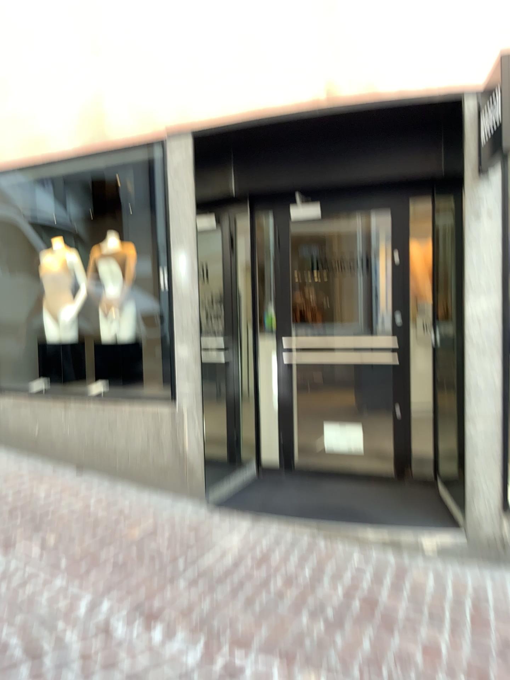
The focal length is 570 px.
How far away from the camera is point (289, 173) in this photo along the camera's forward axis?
412 cm

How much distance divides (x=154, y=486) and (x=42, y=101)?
118 inches

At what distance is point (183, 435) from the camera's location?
387 cm

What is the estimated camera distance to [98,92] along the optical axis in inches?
160

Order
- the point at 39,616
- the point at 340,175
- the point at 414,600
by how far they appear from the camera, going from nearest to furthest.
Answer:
1. the point at 39,616
2. the point at 414,600
3. the point at 340,175

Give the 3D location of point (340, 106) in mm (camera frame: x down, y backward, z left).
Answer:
(-1361, -3348, -493)

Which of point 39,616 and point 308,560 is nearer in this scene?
point 39,616

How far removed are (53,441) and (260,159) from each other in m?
2.68

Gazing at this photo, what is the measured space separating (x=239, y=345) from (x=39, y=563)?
246 centimetres

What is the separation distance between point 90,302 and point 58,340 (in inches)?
17.4

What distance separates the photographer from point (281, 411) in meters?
5.00

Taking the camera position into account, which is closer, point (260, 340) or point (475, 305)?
point (475, 305)

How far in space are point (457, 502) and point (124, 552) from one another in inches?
86.2

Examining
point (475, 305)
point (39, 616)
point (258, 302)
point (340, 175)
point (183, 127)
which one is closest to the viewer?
point (39, 616)

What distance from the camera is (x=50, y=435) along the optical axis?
4473 millimetres

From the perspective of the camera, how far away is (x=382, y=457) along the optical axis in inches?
193

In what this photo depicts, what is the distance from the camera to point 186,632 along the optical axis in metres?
2.50

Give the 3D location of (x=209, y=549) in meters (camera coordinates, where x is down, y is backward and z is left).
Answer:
(1.21, -3.27, 0.26)

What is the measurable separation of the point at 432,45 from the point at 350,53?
1.50ft

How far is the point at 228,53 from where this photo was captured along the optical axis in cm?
358

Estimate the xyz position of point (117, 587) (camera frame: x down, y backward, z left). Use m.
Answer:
(1.23, -2.81, 0.69)

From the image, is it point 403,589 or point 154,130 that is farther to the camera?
point 154,130

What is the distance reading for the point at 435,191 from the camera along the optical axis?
3.83m
